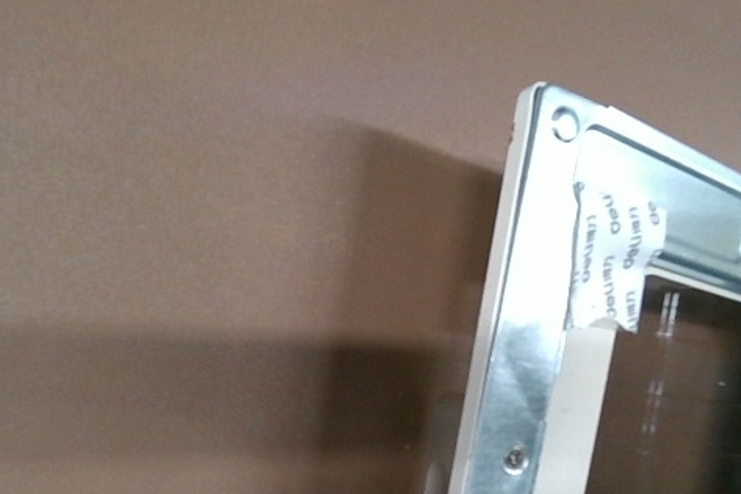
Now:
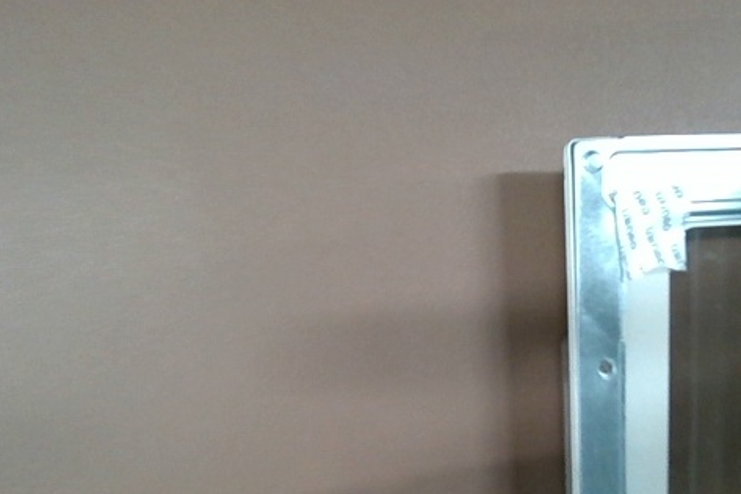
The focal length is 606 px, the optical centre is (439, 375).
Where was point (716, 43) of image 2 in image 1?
[660, 70]
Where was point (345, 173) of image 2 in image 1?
[99, 26]
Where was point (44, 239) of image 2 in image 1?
out of view
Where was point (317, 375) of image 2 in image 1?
out of view
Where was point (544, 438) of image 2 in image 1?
out of view
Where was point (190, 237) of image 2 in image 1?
out of view
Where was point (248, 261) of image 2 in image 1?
out of view
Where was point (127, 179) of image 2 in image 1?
out of view
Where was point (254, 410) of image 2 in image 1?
out of view
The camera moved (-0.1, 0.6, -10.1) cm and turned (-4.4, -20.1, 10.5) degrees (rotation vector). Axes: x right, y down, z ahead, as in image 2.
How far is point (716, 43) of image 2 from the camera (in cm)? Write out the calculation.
Same point in image 1: (660, 70)
Lens distortion: small
With the camera's turn undone = (660, 70) rotated by (4.4, 20.1, -10.5) degrees = (881, -133)
Parallax in y = -133 - 43 = -176 px
Pixels from centre = -133 - 375 = -508 px
Depth = (focal length × move down - pixels from centre × move ahead) / parallax = (606 × 0.6 - (-508) × (-10.1)) / (-176) = (363.6 - 5130.8) / (-176) = -4767.2 / (-176) = 27.1 cm
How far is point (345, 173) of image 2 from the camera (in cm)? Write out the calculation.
Same point in image 1: (99, 26)
Lens distortion: small
With the camera's turn undone = (99, 26) rotated by (4.4, 20.1, -10.5) degrees = (278, 58)
Parallax in y = 58 - 173 = -115 px
Pixels from centre = 58 - 375 = -317 px
Depth = (focal length × move down - pixels from centre × move ahead) / parallax = (606 × 0.6 - (-317) × (-10.1)) / (-115) = (363.6 - 3201.7) / (-115) = -2838.1 / (-115) = 24.7 cm
